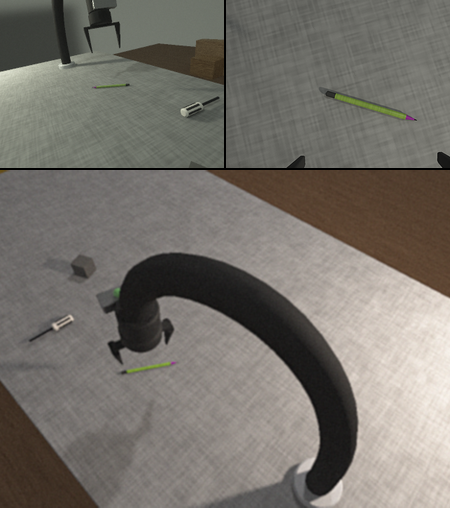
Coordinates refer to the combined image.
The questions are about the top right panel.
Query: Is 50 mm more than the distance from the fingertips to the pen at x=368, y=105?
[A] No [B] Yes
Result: A
